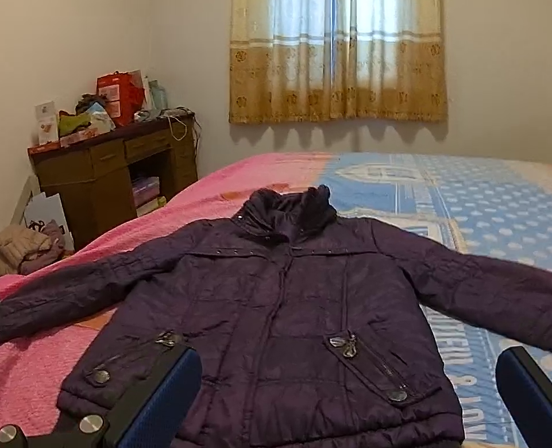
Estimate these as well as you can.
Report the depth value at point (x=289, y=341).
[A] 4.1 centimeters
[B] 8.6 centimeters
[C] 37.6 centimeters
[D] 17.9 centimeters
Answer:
[C] 37.6 centimeters
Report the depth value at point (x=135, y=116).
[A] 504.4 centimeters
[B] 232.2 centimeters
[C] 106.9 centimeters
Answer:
[B] 232.2 centimeters
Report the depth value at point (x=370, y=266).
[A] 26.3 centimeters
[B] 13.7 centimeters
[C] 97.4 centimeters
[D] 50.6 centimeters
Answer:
[D] 50.6 centimeters
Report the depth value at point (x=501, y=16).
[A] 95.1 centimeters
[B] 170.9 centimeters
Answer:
[B] 170.9 centimeters
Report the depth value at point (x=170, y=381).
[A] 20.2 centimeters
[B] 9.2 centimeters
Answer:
[B] 9.2 centimeters
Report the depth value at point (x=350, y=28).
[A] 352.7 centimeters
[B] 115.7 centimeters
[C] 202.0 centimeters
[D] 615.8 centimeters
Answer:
[C] 202.0 centimeters
